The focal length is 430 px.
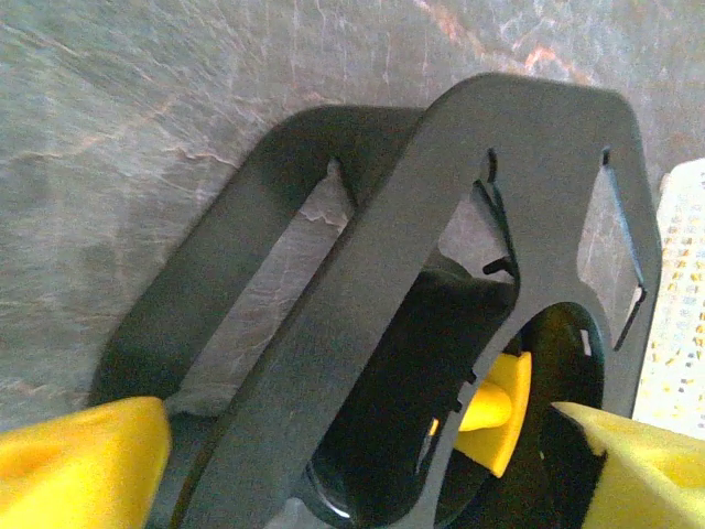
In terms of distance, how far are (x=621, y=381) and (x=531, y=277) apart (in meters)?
0.123

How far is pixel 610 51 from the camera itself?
0.982 ft

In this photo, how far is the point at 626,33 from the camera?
0.310 meters

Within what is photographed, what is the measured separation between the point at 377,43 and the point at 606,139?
0.303 ft

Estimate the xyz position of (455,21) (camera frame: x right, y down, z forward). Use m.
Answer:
(0.049, -0.111, 0.195)

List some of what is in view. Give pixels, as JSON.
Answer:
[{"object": "black octagonal spool", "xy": [441, 243]}]

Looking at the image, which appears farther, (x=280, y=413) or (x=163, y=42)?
(x=163, y=42)

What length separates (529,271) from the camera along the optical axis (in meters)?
0.132

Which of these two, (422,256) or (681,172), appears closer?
(422,256)

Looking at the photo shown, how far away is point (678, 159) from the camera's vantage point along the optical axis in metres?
0.435

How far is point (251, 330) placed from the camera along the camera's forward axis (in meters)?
0.154

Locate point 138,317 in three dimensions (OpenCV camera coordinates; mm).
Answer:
(-62, 16, 128)

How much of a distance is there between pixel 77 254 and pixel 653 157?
1.493 ft

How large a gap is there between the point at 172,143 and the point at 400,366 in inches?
3.85

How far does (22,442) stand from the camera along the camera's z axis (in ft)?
0.222

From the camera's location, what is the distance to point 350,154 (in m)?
0.164

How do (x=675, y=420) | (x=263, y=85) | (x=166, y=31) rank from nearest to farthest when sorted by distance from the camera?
(x=166, y=31), (x=263, y=85), (x=675, y=420)

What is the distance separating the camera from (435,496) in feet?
0.391
